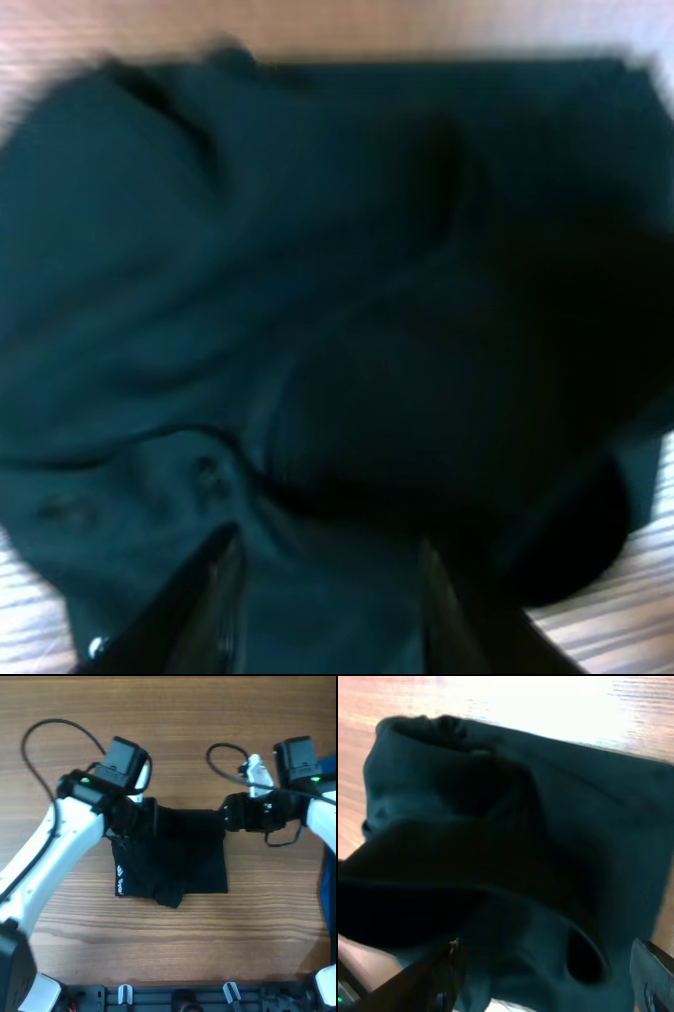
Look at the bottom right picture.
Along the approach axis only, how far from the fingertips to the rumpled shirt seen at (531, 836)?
About 10.8 centimetres
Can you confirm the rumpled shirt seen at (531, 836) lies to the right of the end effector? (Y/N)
N
